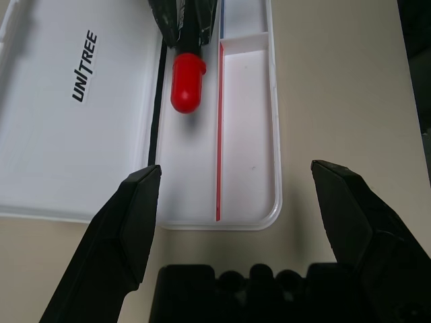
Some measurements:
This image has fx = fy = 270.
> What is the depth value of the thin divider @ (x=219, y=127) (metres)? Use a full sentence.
In this image, the depth of the thin divider @ (x=219, y=127) is roughly 0.185 m.
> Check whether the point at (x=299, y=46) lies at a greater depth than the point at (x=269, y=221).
yes
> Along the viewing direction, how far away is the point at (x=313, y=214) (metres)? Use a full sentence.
Relative to the camera, the point at (x=313, y=214) sits at a depth of 0.160 m.
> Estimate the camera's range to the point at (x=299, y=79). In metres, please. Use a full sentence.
From the look of it, the point at (x=299, y=79) is 0.193 m from the camera.
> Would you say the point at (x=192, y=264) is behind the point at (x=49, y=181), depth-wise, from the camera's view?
yes
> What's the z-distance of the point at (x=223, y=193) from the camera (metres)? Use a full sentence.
From the look of it, the point at (x=223, y=193) is 0.172 m from the camera.
